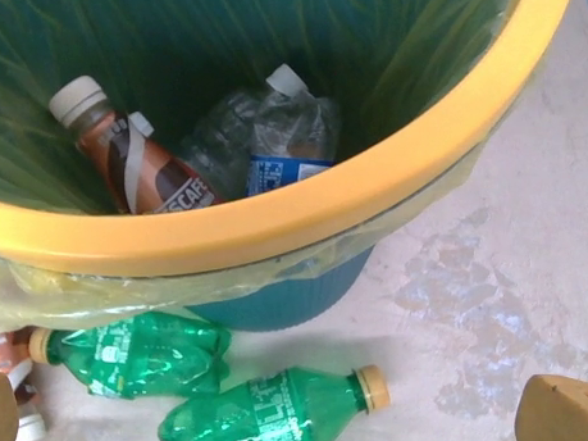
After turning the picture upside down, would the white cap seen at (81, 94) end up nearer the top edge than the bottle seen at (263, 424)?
no
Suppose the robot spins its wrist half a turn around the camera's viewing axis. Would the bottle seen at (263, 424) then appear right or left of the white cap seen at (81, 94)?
left
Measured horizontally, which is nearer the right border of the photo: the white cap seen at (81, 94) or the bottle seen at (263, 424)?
the bottle
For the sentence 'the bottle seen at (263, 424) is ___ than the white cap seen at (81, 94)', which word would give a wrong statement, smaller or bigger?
smaller
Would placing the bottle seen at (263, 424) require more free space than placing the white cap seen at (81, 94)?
yes
